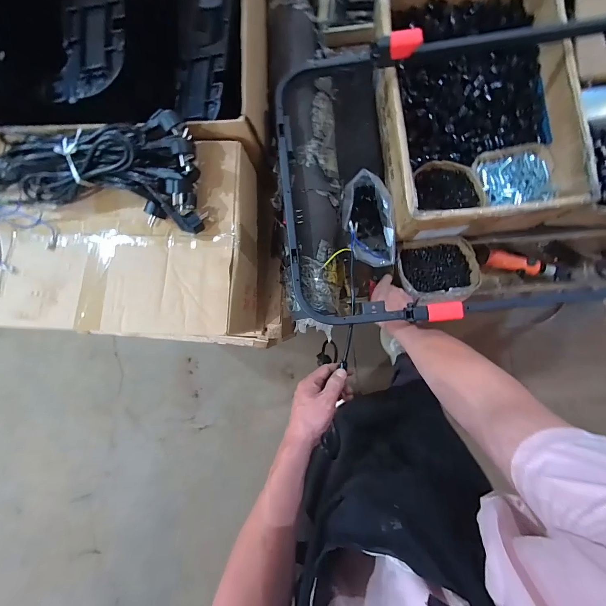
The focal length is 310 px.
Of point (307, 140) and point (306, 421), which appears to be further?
point (307, 140)

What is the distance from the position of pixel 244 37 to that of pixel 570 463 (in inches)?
28.24

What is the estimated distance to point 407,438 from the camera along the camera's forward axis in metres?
0.600

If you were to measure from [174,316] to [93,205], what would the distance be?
0.888 ft

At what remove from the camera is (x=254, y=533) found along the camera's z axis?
0.422 meters

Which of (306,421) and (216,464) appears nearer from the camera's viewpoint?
(306,421)

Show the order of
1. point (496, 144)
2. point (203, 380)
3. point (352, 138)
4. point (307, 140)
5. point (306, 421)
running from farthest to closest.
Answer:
point (203, 380) → point (352, 138) → point (496, 144) → point (307, 140) → point (306, 421)

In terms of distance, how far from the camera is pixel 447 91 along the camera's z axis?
684 mm

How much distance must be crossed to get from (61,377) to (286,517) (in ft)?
5.364

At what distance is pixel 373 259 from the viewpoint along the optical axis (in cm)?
69.2

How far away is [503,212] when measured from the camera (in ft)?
1.887

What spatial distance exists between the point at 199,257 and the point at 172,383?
114.9 cm

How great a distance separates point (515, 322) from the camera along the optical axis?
56.48 inches

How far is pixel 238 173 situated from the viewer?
0.532 meters

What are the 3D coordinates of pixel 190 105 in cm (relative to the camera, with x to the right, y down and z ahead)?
(-22.5, -39.8, 60.3)

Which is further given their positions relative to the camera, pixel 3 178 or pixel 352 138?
pixel 352 138

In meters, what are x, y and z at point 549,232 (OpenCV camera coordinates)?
(0.602, -0.175, 0.737)

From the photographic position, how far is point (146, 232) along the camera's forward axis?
55.5cm

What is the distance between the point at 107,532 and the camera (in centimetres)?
152.4

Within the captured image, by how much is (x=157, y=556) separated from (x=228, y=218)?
5.648 ft

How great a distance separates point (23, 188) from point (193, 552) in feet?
5.307

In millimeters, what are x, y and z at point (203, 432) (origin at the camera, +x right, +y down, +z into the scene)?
(-456, 591, 1495)

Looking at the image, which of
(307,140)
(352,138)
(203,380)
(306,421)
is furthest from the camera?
(203,380)
